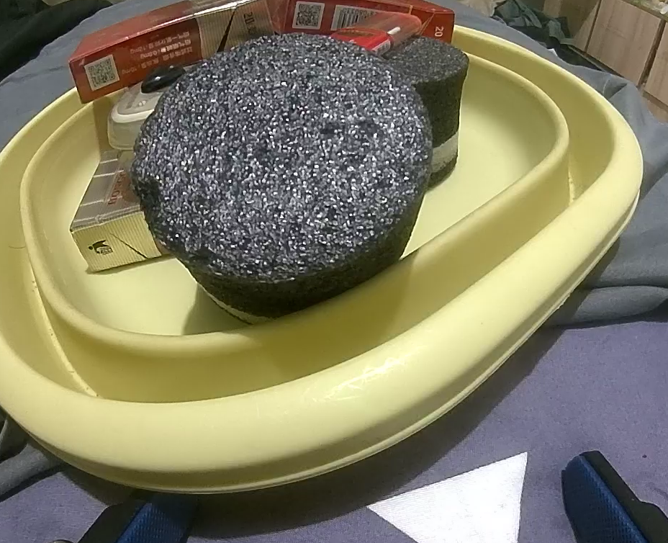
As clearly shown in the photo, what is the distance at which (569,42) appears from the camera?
132.2 centimetres

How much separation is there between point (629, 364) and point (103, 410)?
12.3cm

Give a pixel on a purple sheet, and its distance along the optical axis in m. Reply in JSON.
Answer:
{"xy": [665, 415], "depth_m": 0.088}

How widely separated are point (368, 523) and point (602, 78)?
26.5cm

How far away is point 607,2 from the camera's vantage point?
46.20 inches

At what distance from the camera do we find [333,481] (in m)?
0.086

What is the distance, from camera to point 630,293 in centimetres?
11.5

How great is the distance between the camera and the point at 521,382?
10.0 centimetres

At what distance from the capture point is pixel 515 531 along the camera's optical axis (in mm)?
75

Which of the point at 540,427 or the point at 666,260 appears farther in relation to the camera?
the point at 666,260

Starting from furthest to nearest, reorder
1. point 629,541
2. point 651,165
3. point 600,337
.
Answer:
point 651,165, point 600,337, point 629,541

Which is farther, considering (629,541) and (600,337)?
(600,337)

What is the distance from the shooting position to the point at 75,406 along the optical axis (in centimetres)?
6.6

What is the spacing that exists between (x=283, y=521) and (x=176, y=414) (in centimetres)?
3.5

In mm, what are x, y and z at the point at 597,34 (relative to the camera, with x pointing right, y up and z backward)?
(917, 905, -1276)

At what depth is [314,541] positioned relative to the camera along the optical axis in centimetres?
7.7

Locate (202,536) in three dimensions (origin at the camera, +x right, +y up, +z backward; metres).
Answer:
(-0.029, -0.054, -0.080)
